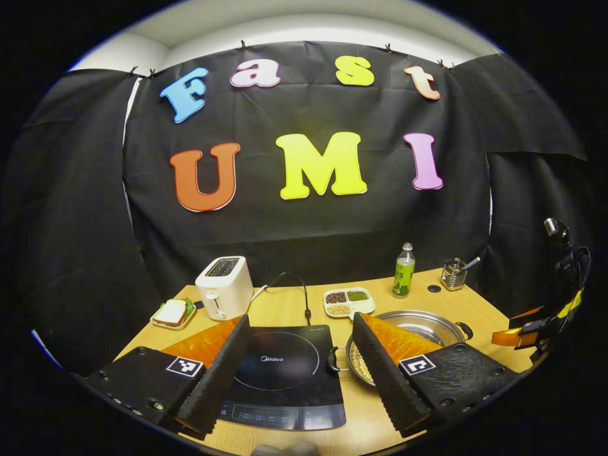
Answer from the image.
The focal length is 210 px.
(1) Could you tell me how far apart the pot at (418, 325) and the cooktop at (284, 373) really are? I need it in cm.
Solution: 31.3
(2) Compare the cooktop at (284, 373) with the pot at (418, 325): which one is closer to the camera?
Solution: cooktop
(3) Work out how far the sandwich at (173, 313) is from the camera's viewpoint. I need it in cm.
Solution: 46.8
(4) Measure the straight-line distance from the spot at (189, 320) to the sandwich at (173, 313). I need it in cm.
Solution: 5.9
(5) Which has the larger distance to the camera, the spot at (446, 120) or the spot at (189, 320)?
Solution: spot at (446, 120)
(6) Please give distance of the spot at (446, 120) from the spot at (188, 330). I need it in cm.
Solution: 139.1
